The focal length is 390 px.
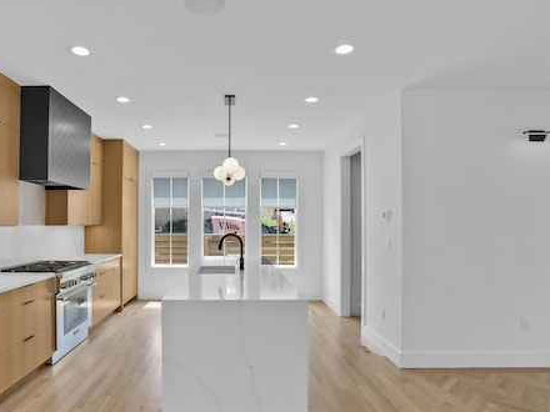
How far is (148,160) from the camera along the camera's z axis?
6882 mm

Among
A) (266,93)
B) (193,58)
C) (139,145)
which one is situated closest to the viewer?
(193,58)

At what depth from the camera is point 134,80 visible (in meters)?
3.47

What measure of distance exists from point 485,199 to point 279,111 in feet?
7.53

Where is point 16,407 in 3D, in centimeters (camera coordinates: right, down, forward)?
(-194, 152, 267)

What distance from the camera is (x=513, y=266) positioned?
4121 mm

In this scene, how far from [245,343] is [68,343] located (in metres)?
2.48

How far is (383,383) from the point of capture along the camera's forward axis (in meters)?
3.49

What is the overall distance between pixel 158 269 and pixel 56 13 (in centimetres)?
509

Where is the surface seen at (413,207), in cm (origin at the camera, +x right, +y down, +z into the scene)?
(132, 3, 403)

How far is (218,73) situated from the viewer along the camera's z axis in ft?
11.1

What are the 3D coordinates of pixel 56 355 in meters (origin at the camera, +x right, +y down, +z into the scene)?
(-2.18, 1.49, 3.61)

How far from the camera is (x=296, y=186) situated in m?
7.22

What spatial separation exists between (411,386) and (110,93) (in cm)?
388

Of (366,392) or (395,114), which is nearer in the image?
(366,392)

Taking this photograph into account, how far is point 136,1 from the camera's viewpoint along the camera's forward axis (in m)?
2.26

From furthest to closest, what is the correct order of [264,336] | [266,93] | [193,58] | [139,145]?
[139,145]
[266,93]
[193,58]
[264,336]

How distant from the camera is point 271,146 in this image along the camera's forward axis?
6726 mm

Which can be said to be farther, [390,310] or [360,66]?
[390,310]

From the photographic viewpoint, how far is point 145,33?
262cm

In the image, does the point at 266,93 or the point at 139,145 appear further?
the point at 139,145

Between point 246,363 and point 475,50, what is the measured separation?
2840 millimetres

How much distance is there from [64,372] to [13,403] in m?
0.67
